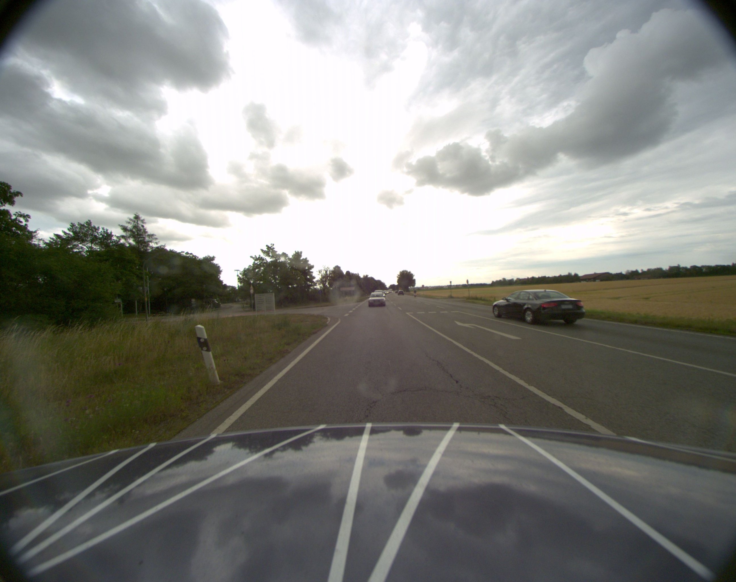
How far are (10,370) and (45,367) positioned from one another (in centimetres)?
80

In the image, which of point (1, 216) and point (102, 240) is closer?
point (1, 216)

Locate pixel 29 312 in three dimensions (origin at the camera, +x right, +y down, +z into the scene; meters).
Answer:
(-13.13, 0.73, 9.98)

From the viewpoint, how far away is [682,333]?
853cm

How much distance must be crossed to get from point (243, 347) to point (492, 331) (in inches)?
360

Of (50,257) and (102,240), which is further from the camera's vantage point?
(102,240)

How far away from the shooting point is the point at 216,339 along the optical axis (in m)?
9.40

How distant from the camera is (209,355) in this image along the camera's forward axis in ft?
22.3

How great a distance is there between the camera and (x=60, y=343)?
316 inches

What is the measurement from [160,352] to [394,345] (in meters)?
6.80

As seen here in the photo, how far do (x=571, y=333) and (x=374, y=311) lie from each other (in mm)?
13889

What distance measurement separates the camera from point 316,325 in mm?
12654

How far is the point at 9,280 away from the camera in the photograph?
8.51 meters

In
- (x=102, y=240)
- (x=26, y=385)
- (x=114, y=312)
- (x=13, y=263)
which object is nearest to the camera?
(x=26, y=385)

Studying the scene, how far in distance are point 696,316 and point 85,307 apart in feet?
92.0

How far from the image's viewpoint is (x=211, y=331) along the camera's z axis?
33.9 feet

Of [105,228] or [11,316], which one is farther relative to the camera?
[105,228]

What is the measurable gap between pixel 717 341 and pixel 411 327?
9.10 m

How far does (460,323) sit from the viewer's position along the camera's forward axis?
1248 centimetres

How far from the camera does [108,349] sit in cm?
697

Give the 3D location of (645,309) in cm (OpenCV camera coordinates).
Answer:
(1709, 98, 1600)

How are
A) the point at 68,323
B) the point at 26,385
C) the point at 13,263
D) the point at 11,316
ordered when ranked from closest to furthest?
the point at 26,385
the point at 13,263
the point at 11,316
the point at 68,323

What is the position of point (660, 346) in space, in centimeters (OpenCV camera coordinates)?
(778, 142, 691)
